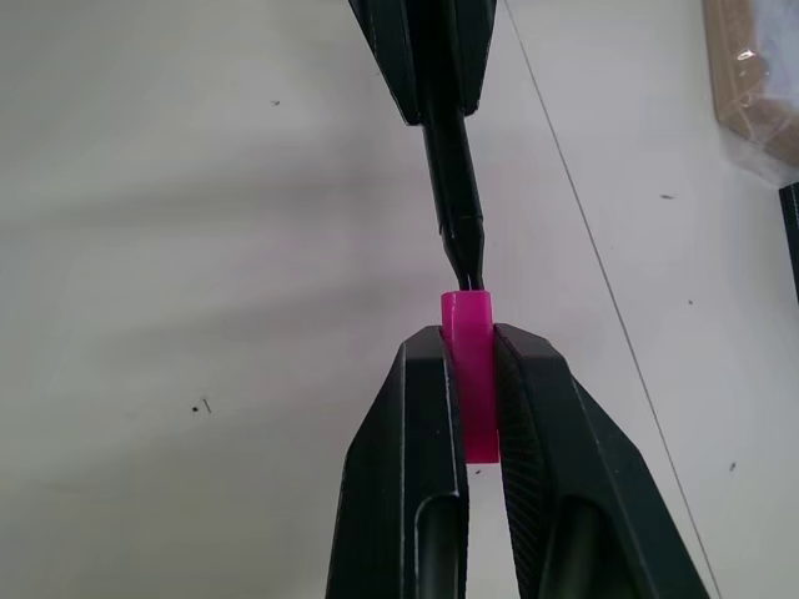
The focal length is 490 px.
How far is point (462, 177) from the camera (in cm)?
10.8
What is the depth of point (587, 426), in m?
0.066
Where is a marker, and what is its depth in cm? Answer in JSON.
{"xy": [451, 187], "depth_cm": 10.8}
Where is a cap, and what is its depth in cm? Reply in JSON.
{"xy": [470, 373], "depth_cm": 9.2}
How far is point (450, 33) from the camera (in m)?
0.107
